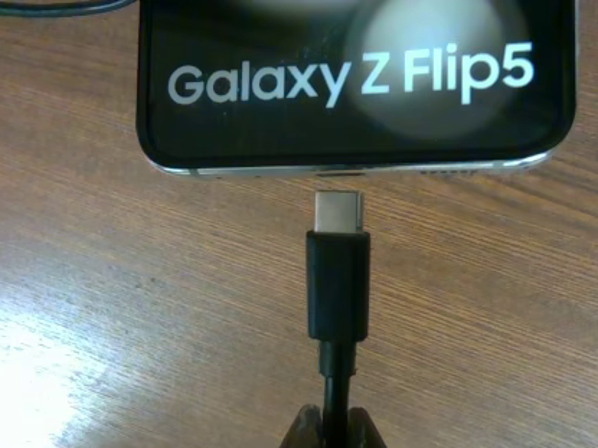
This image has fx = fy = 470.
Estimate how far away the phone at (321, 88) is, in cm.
7.5
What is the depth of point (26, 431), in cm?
31.1
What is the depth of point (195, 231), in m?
0.30
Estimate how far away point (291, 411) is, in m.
0.28
